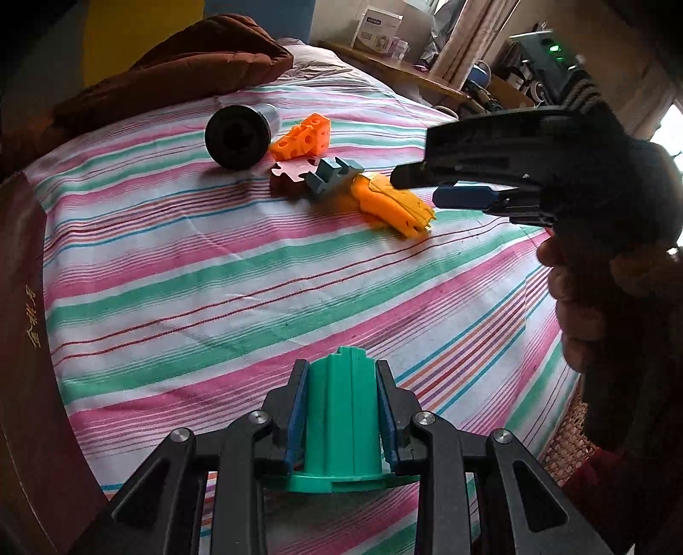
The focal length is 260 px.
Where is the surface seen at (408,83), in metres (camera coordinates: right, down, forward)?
(0.263, -0.815, 0.724)

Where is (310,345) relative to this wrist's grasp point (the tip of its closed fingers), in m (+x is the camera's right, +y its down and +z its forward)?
(-0.015, -0.010, 0.007)

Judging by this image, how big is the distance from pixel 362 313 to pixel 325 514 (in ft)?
0.377

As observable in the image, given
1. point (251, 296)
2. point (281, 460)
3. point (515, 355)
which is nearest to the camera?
point (281, 460)

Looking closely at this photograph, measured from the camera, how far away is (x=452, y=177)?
12.4 cm

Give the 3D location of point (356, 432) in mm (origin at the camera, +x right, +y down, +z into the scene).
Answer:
(6, 50, 88)

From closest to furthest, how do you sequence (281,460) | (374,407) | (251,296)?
(281,460), (374,407), (251,296)

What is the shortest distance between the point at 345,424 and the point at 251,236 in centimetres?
12.8

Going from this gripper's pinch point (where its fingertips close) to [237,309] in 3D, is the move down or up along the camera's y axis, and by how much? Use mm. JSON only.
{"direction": "up", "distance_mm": 28}

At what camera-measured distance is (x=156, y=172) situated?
0.545 feet

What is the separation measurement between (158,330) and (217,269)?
50 millimetres

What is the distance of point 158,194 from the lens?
0.509 feet

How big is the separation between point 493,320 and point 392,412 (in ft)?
0.486

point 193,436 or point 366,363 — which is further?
point 366,363

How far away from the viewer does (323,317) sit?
148 millimetres

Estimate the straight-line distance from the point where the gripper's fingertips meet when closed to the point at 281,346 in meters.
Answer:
0.031

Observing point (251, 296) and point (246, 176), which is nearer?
point (251, 296)

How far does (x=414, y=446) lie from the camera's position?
70 mm

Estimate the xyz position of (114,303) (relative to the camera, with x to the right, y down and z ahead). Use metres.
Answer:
(-0.130, 0.003, 0.109)

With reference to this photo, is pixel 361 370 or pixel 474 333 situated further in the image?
pixel 474 333

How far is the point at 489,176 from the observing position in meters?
0.101

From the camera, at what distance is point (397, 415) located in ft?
0.268

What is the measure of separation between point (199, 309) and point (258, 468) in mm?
95

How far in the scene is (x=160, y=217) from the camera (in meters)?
0.147

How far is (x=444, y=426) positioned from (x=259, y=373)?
8.8 centimetres

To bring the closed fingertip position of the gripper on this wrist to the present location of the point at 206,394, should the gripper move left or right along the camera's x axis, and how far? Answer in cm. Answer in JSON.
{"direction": "left", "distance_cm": 6.3}

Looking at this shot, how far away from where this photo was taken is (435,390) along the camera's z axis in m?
0.141
